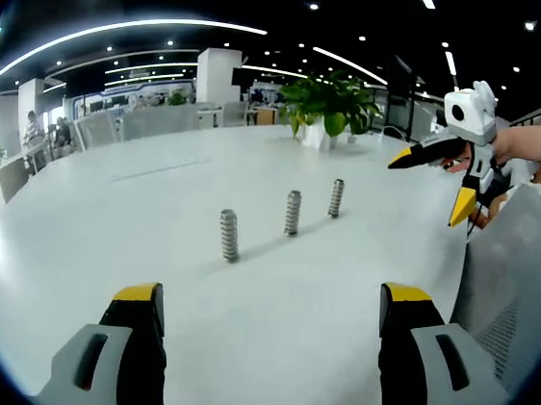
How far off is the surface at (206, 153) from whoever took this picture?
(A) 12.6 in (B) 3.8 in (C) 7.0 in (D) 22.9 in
(D) 22.9 in
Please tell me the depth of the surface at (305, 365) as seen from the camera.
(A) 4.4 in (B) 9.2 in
(A) 4.4 in
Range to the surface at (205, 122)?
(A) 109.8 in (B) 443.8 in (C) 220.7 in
(A) 109.8 in
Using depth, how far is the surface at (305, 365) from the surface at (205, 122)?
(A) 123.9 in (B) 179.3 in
(A) 123.9 in
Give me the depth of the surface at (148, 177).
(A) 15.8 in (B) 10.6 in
(A) 15.8 in
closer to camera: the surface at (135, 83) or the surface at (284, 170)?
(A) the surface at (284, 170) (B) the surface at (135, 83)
(A) the surface at (284, 170)
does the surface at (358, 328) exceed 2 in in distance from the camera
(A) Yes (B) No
(A) Yes
